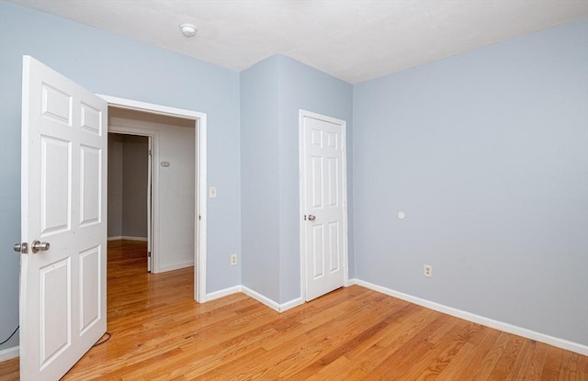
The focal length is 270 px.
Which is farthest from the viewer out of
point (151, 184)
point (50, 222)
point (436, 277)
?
point (151, 184)

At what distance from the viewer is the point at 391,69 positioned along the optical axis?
3160 mm

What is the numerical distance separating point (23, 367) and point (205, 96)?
2556 mm

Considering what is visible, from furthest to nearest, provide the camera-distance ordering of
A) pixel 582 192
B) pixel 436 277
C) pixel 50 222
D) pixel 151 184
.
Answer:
1. pixel 151 184
2. pixel 436 277
3. pixel 582 192
4. pixel 50 222

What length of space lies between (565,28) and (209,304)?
406cm

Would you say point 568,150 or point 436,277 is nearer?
point 568,150

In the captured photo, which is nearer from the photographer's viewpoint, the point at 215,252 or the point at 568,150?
the point at 568,150

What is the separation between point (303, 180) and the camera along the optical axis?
3.00m

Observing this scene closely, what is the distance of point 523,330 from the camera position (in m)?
2.34

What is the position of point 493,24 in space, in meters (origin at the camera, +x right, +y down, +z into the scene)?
(1.63, -1.36, 2.22)

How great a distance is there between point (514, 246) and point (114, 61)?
3917 mm

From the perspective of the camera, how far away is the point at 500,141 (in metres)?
2.48

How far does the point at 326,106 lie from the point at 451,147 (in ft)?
4.69

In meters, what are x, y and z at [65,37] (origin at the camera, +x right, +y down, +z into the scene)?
(-1.85, -1.25, 2.21)

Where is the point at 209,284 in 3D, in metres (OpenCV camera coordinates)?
(-0.93, 1.04, 3.02)

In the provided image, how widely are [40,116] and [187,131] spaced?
2872 millimetres

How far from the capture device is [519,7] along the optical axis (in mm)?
2004

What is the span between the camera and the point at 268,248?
2900mm

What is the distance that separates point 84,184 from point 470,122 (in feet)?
11.2

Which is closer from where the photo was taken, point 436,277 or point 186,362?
point 186,362

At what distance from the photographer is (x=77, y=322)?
1955mm

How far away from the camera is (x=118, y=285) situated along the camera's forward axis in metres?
3.55

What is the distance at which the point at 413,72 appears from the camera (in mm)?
3074
